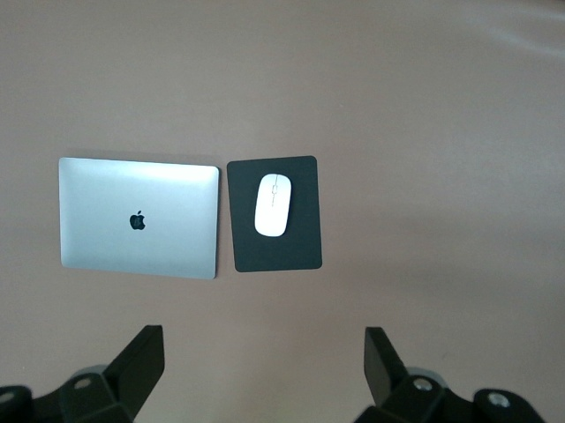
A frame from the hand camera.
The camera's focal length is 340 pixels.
[INFO] max dimension of the white mouse located at [274, 194]: 111 millimeters
[INFO] the laptop located at [136, 216] real-world length: 303 millimeters
[INFO] required jaw opening for the white mouse located at [274, 194]: 58 millimeters
[INFO] the white mouse located at [274, 194] depth: 604 millimeters
